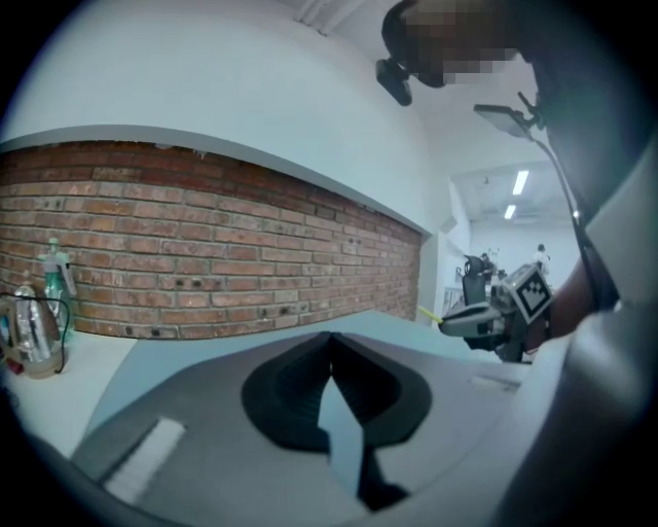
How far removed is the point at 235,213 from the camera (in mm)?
494

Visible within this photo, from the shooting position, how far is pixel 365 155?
2.339 feet

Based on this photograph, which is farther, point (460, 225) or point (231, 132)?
point (460, 225)

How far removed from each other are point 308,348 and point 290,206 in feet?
2.053

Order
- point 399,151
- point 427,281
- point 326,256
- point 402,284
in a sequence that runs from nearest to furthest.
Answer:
point 326,256
point 399,151
point 402,284
point 427,281

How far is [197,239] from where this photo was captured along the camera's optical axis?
1.377 feet

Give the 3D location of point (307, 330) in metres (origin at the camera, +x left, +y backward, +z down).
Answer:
(0.092, -0.630, 0.302)

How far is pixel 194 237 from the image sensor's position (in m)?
0.413

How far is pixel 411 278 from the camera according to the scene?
1421mm

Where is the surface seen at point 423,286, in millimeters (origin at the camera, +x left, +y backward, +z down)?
(-1003, -1519, 283)

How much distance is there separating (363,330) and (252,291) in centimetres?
49.6

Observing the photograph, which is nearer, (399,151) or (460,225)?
(399,151)

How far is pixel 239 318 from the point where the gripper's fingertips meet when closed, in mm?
548

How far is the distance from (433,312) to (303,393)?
1805mm

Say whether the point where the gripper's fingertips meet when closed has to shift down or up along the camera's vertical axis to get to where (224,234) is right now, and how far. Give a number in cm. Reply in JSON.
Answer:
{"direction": "up", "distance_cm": 14.3}

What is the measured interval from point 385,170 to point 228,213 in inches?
33.50

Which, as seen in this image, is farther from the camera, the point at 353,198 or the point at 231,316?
the point at 353,198

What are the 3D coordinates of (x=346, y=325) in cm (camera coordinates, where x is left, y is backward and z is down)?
(-8.3, -71.1, 31.3)

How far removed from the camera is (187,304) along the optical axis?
39.9 centimetres

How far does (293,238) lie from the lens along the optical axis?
0.640 metres

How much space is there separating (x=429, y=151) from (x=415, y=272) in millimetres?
1476

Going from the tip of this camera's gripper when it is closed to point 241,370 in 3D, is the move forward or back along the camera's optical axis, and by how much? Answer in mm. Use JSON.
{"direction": "back", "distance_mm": 53}

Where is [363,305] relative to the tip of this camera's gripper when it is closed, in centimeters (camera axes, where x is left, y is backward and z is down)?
(-20.4, -83.3, 22.7)

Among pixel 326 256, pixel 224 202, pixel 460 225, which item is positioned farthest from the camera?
pixel 460 225

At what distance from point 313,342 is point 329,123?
2.661ft

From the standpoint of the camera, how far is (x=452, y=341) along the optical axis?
0.503 meters

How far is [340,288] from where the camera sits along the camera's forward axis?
81.8 centimetres
